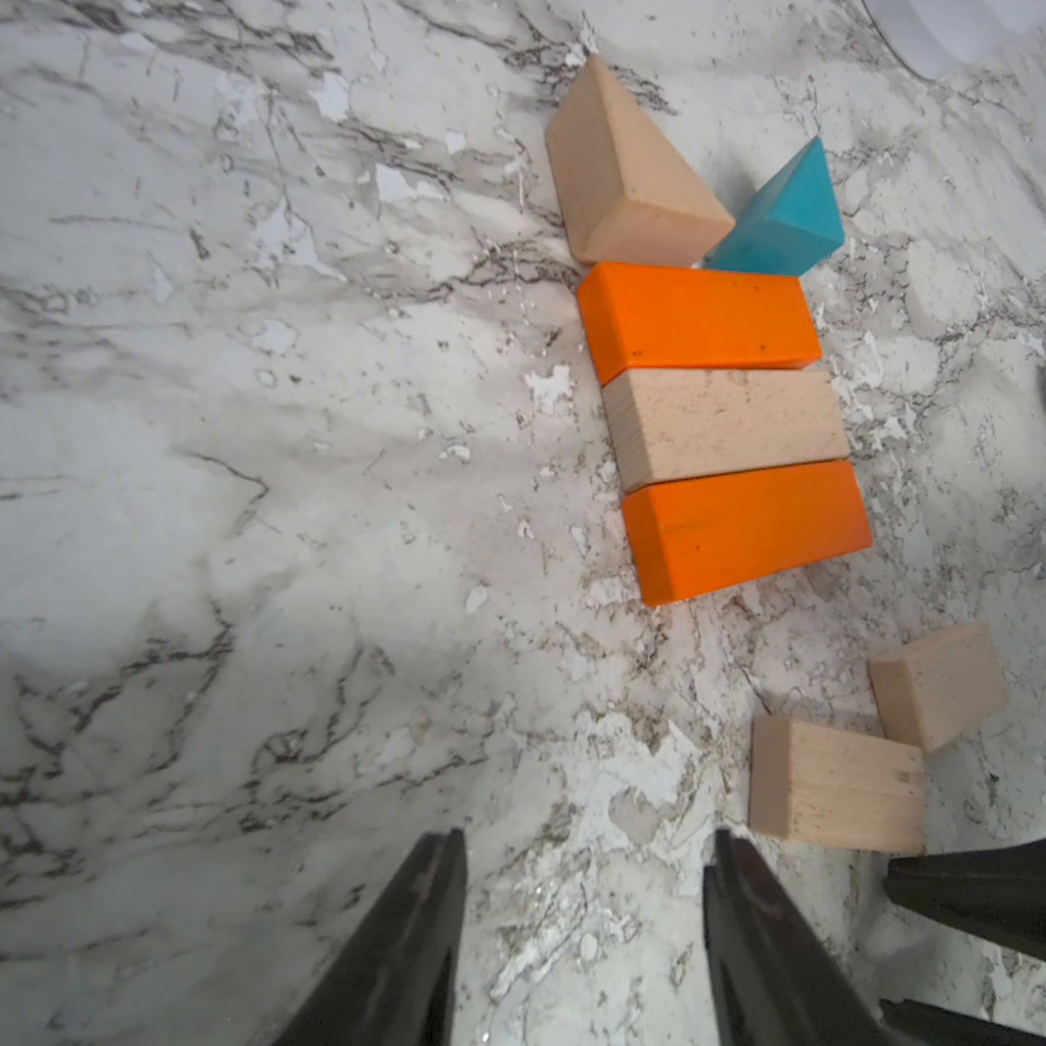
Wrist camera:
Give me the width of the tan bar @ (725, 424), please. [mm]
29 mm
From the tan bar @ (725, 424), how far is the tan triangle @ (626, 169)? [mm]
69 mm
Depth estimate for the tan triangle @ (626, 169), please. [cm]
15.6 cm
